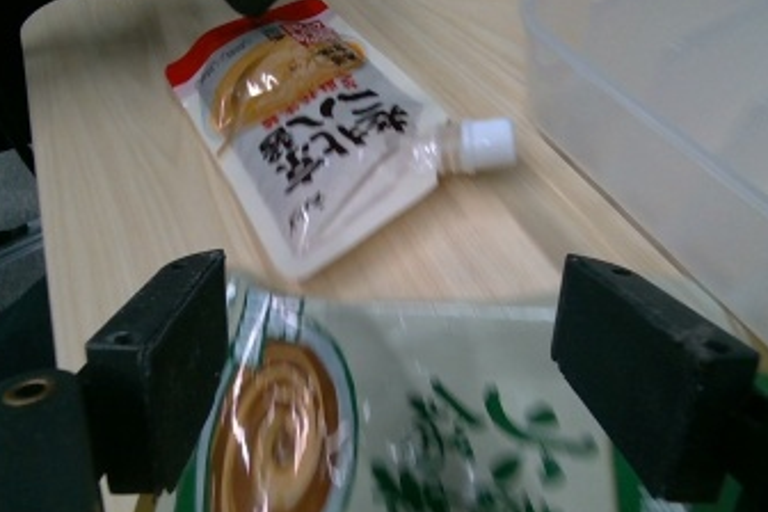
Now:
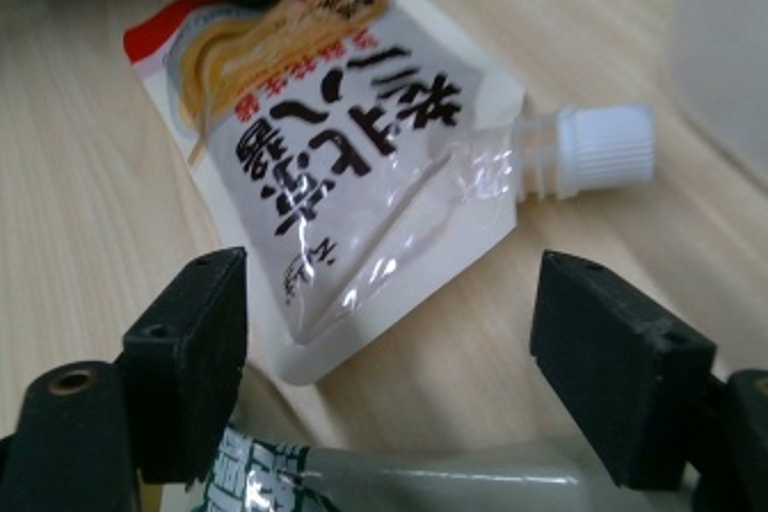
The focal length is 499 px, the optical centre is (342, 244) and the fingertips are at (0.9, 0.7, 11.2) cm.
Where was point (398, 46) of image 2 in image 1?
[370, 90]
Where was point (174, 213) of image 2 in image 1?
[203, 190]
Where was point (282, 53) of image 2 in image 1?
[297, 92]
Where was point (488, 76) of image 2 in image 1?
[425, 107]
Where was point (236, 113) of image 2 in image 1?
[262, 124]
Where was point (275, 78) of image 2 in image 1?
[292, 105]
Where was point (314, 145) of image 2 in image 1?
[313, 139]
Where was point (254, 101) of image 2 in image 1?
[276, 118]
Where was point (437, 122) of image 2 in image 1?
[392, 129]
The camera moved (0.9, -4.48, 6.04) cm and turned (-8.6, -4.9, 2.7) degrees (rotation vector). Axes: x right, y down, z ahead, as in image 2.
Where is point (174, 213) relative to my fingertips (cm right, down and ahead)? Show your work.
Match in image 1: (203, 190)
Lens distortion: small
Corrected for the turn = (203, 190) rotated by (8.6, 4.9, -2.7) degrees = (241, 120)
Parallax in y = 120 - 213 = -93 px
Pixels from centre = 120 - 244 = -124 px
Depth = (focal length · move down - pixels from centre · move ahead) / parallax = (499 · (-4.48) - (-124) · 6.04) / (-93) = (-2235.52 - (-748.96)) / (-93) = -1486.56 / (-93) = 16.0 cm
Right of the camera = (x - centre x) · depth / focal length = (174 - 342) · 16.0 / 499 = -5.4 cm
Down from the camera = (y - centre y) · depth / focal length = (213 - 244) · 16.0 / 499 = -1.0 cm
Offset = (right, down, depth) - fingertips = (-5.4, -1.0, 16.0) - (0.9, 0.7, 11.2) = (-6.3, -1.7, 4.8) cm
Is that point where the fingertips would close? no
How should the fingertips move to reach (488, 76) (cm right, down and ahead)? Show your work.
Match in image 1: (425, 107)
Lens distortion: small
Corrected for the turn = (425, 107) rotated by (8.6, 4.9, -2.7) degrees = (467, 14)
Parallax in y = 14 - 76 = -62 px
Pixels from centre = 14 - 244 = -230 px
Depth = (focal length · move down - pixels from centre · move ahead) / parallax = (499 · (-4.48) - (-230) · 6.04) / (-62) = (-2235.52 - (-1389.2)) / (-62) = -846.32 / (-62) = 13.7 cm
Right of the camera = (x - centre x) · depth / focal length = (488 - 342) · 13.7 / 499 = 4.0 cm
Down from the camera = (y - centre y) · depth / focal length = (76 - 244) · 13.7 / 499 = -4.6 cm
Offset = (right, down, depth) - fingertips = (4.0, -4.6, 13.7) - (0.9, 0.7, 11.2) = (3.1, -5.3, 2.5) cm
Is that point where the fingertips would close? no
